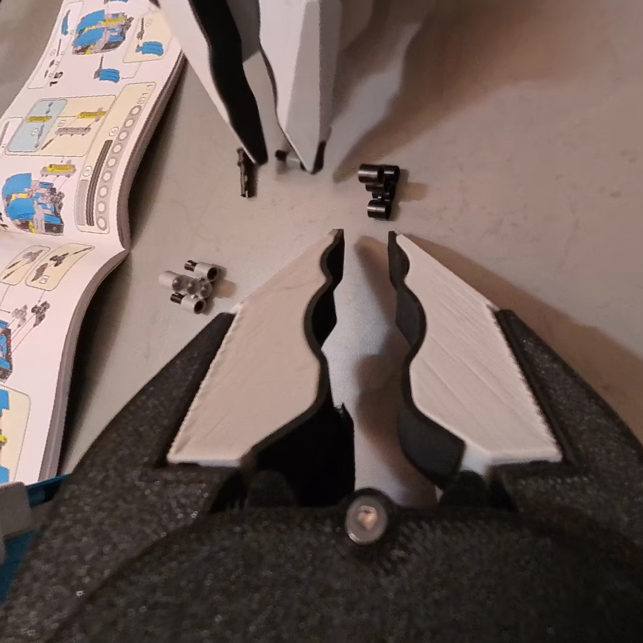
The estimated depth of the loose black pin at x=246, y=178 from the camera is 18 centimeters.
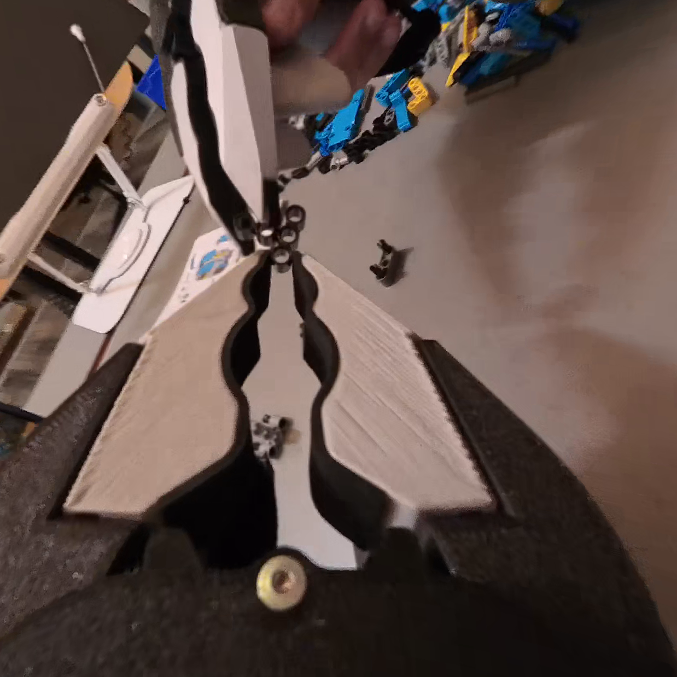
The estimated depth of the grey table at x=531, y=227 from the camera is 21 centimeters.
